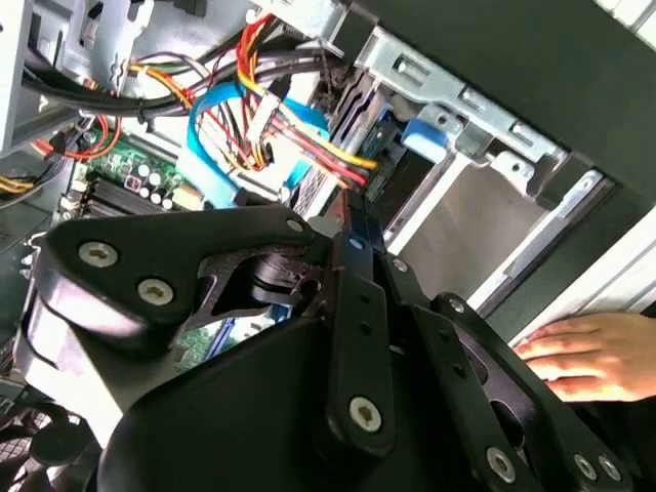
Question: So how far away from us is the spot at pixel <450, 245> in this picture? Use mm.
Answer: 258

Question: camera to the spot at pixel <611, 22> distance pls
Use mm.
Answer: 119

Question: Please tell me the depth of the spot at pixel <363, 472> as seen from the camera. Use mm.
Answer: 61

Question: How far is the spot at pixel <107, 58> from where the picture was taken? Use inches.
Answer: 8.9

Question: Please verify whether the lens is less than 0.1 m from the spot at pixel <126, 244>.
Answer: yes

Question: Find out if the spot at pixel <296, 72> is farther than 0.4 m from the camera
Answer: no

